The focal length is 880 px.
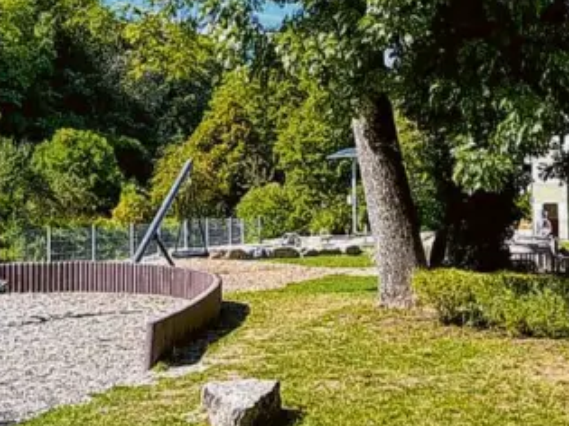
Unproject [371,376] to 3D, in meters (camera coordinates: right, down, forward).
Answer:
(0.71, 1.33, 7.23)

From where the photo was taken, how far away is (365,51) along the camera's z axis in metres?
8.25

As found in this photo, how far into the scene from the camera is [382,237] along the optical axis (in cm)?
1075

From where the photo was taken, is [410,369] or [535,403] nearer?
[535,403]

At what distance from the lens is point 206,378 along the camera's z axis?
7510 millimetres

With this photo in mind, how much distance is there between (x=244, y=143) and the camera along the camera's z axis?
35.7 metres

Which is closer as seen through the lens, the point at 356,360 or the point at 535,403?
the point at 535,403

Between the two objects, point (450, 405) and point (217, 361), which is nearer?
point (450, 405)

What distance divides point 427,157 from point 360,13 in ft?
12.5

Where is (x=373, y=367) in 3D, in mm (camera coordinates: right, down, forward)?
(761, 1324, 7601)

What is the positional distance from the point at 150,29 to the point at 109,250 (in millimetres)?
8186

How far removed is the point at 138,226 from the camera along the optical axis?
23335 mm

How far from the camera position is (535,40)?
8691 millimetres

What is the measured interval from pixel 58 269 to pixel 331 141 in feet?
58.2

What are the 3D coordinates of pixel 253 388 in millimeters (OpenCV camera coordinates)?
(-194, 1117, 5641)

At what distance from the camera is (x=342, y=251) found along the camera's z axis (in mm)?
24070

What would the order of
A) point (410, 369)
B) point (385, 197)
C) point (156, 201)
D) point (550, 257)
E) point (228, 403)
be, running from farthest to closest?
point (156, 201) > point (550, 257) > point (385, 197) > point (410, 369) > point (228, 403)

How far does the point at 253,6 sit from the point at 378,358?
147 inches

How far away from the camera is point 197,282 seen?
1391 cm

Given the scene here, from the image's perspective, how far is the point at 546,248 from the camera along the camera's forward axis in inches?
743

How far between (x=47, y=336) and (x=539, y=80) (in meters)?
6.50

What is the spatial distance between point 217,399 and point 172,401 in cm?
116

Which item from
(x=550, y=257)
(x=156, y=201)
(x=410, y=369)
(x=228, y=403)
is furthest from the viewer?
(x=156, y=201)
